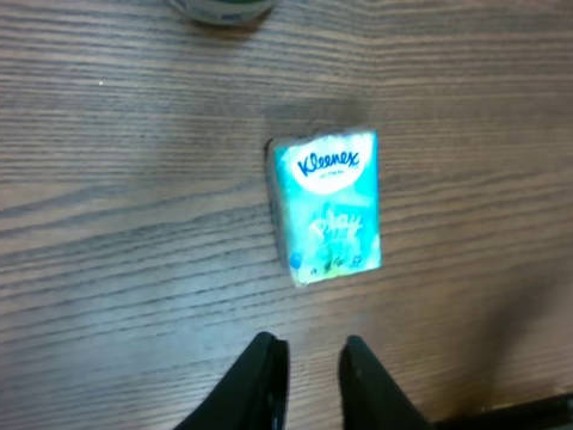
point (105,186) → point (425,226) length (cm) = 18
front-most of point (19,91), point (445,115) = point (19,91)
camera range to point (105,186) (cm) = 19
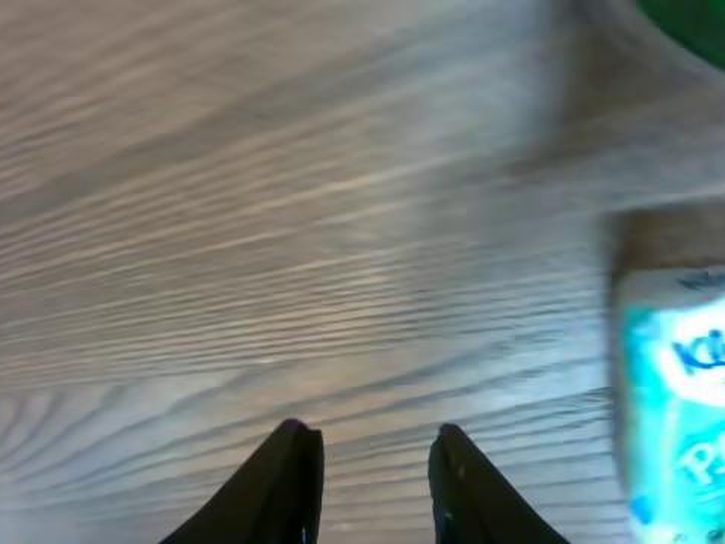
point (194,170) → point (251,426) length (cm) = 11
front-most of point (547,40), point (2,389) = point (547,40)
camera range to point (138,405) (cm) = 23
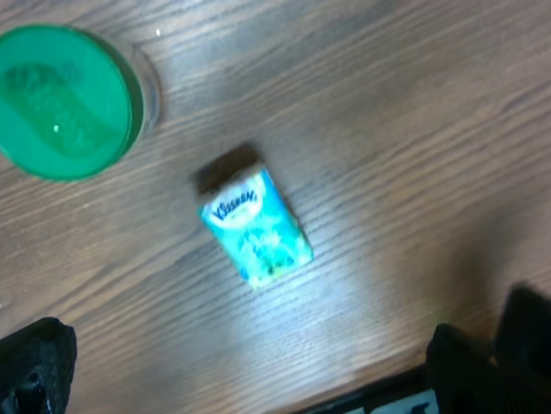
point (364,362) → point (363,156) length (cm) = 19
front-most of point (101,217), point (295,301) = point (101,217)
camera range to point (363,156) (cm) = 27
